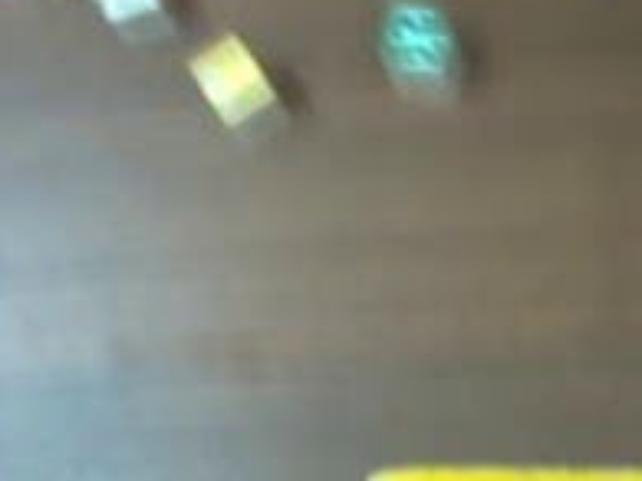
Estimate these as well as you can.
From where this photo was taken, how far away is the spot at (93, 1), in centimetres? 66.2 centimetres
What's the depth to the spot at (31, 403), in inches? 23.2 inches
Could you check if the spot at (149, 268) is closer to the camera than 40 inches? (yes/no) Yes
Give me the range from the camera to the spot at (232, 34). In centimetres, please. 62.8 centimetres
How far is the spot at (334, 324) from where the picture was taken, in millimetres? 555 millimetres
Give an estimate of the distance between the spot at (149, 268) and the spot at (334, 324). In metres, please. 0.106 metres
